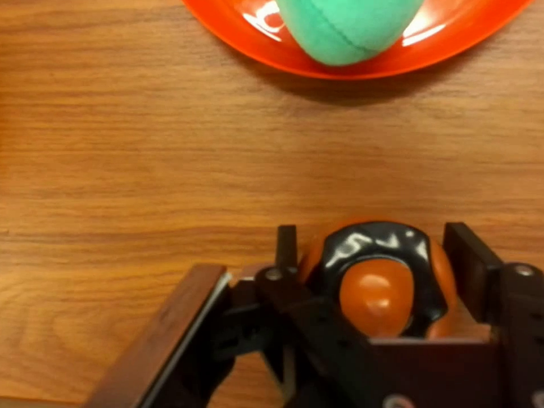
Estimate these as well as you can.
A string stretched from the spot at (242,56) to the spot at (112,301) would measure 6 inches.
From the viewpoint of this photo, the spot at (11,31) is 9 inches away.
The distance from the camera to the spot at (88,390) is 9 inches.
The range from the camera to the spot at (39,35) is 9 inches.
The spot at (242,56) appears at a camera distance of 8 inches.
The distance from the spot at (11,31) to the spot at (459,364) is 10 inches.
